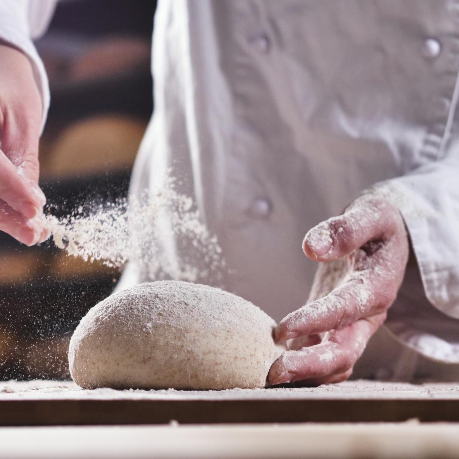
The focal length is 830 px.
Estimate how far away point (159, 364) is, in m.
0.634
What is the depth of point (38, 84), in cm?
78.9
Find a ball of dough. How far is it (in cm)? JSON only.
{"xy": [174, 340], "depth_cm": 64.0}
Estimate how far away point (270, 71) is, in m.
0.909
